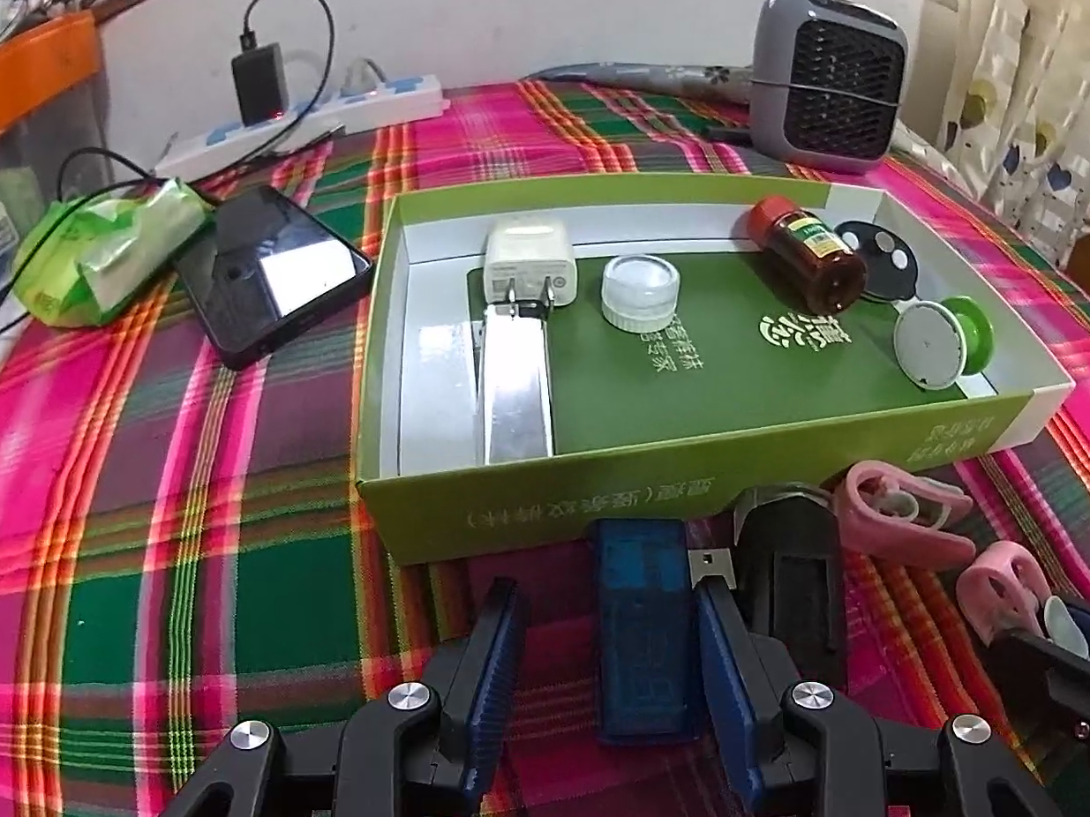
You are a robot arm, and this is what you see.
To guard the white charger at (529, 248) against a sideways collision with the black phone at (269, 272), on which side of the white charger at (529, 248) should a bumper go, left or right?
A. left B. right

A

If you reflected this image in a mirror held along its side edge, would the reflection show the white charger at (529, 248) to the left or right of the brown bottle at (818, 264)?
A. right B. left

A

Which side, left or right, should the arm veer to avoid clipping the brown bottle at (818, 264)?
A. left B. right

A

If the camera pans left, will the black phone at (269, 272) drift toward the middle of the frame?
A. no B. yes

B

